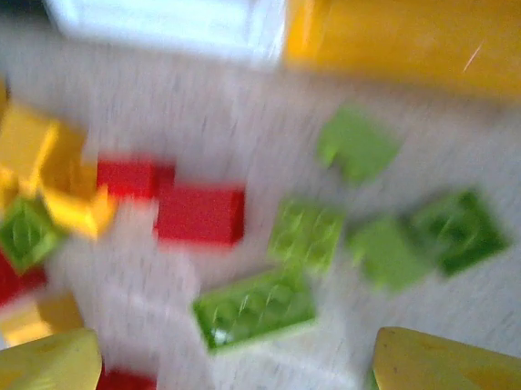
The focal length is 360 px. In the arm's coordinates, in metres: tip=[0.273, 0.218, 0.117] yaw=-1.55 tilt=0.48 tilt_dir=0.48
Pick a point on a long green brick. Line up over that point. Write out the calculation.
Long green brick: pixel (254, 306)
Going straight down, the gripper lands at: (277, 274)
Error right in the picture ≈ -0.012 m
Error up in the picture ≈ -0.019 m
Picture right, in the arm's axes = (cos(yaw), sin(yaw)) = (cos(-1.55), sin(-1.55)) = (0.021, -1.000)
Picture up, in the arm's axes = (-sin(yaw), cos(yaw)) = (1.000, 0.021)
Move = error right × picture right + error up × picture up = -0.012 × (0.021, -1.000) + (-0.019) × (1.000, 0.021) = (-0.019, 0.012) m
Goal = tip + move = (0.273, 0.218) + (-0.019, 0.012) = (0.254, 0.230) m
Length of the move = √((-0.019)² + 0.012²) = 0.022 m
Lined up already (within 0.02 m)? 0.022 ≥ 0.02, so no
